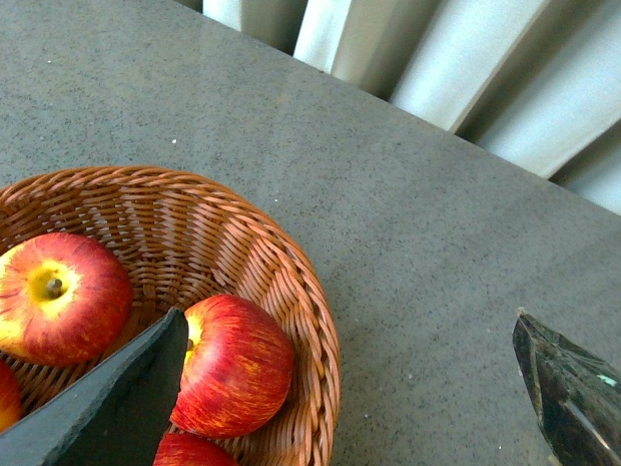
If I'm looking through this camera, how far away is the point at <64, 312> (millimeters)?
Around 192 mm.
For the log: distance between the point at <497, 64> and the point at <19, 140> (millimeters)?
Around 442 mm.
At what distance from the camera does the point at <19, 140> appear (millimeters)?
Around 321 mm.
